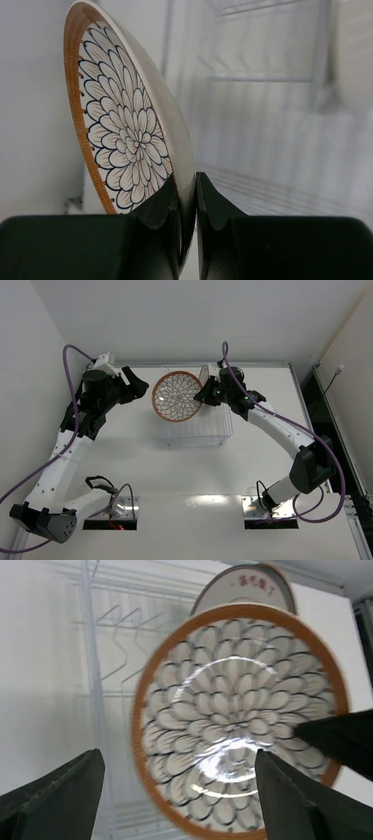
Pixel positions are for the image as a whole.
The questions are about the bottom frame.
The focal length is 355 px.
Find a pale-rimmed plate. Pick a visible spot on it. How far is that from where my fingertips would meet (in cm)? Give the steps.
Where the fingertips would meet: pixel (177, 757), depth ~ 14.9 cm
Pale-rimmed plate: pixel (248, 583), depth ~ 50.4 cm
Forward = object depth - fingertip depth = 50.4 - 14.9 = 35.5 cm
Right of the fingertips ~ 8.6 cm
Down from the fingertips ~ -20.5 cm
Straight-line distance = sqrt(forward**2 + right**2 + down**2) = sqrt(35.5**2 + 8.6**2 + (-20.5)**2) = 41.9 cm
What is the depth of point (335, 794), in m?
0.10
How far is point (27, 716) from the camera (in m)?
0.44
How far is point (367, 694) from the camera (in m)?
0.83
